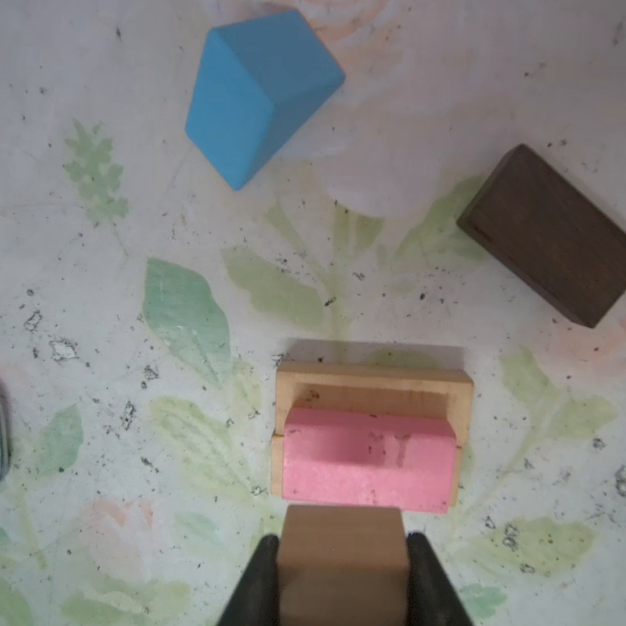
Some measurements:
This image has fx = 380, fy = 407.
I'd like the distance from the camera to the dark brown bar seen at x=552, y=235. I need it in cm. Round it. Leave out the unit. 13
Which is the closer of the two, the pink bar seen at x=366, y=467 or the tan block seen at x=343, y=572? tan block
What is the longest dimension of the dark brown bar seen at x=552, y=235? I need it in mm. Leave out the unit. 61
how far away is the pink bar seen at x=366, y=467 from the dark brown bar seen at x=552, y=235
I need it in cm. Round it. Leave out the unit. 10
